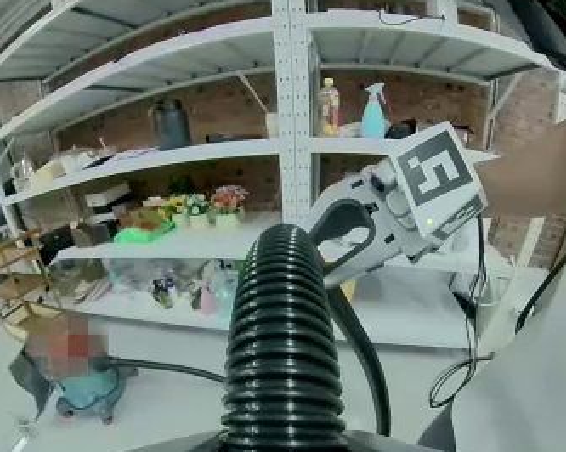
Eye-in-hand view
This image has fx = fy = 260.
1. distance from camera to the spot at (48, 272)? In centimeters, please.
Roughly 149.1 centimeters from the viewpoint.
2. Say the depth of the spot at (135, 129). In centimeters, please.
Roughly 169.7 centimeters.
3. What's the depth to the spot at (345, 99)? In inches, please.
About 56.8 inches from the camera.
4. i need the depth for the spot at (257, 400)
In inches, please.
It's roughly 2.9 inches from the lens.
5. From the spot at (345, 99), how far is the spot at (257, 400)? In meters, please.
About 1.613 meters, straight-line.
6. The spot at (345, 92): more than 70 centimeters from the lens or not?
Yes.
